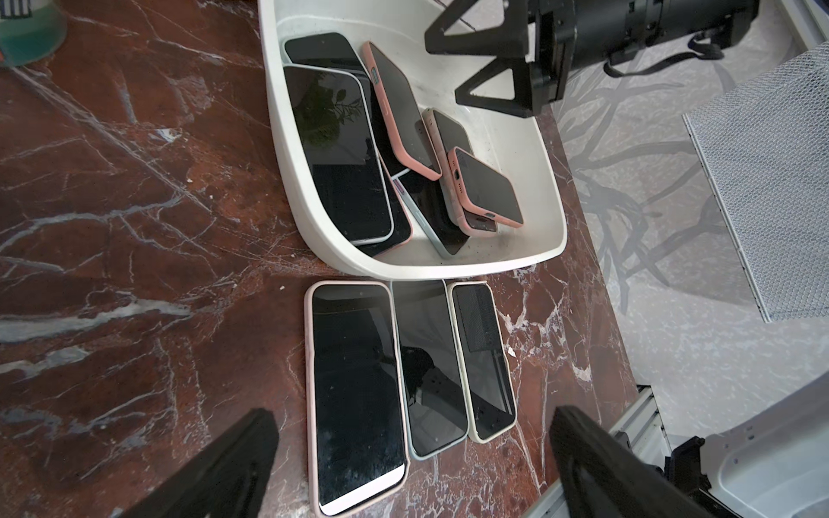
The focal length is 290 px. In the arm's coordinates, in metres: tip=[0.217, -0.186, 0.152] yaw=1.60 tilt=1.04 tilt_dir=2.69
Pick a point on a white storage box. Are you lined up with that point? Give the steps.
White storage box: pixel (390, 22)
Where the gripper would land if lowered vertically: (283, 405)
Offset right in the image ≈ 0.037 m
Offset up in the image ≈ 0.354 m
Image right, in the arm's axes = (cos(yaw), sin(yaw)) = (cos(1.60), sin(1.60)) = (-0.029, 1.000)
Image up, in the arm's axes = (-sin(yaw), cos(yaw)) = (-1.000, -0.029)
Move = offset right · image right + offset up · image up = 0.037 · (-0.029, 1.000) + 0.354 · (-1.000, -0.029) = (-0.355, 0.027) m
Target = tip + move = (0.217, -0.186) + (-0.355, 0.027) = (-0.138, -0.159) m
Length of the move = √((-0.355)² + 0.027²) = 0.356 m
Lined up (within 0.02 m)? 0.356 ≥ 0.02, so no
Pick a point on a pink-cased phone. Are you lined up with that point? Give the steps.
Pink-cased phone: pixel (312, 430)
Where the gripper would land if lowered vertically: (283, 405)
Offset right in the image ≈ 0.018 m
Offset up in the image ≈ -0.015 m
Image right, in the arm's axes = (cos(yaw), sin(yaw)) = (cos(1.60), sin(1.60)) = (-0.029, 1.000)
Image up, in the arm's axes = (-sin(yaw), cos(yaw)) = (-1.000, -0.029)
Move = offset right · image right + offset up · image up = 0.018 · (-0.029, 1.000) + (-0.015) · (-1.000, -0.029) = (0.014, 0.018) m
Target = tip + move = (0.217, -0.186) + (0.014, 0.018) = (0.231, -0.168) m
Length of the move = √(0.014² + 0.018²) = 0.023 m
Lined up (within 0.02 m)? 0.023 ≥ 0.02, so no
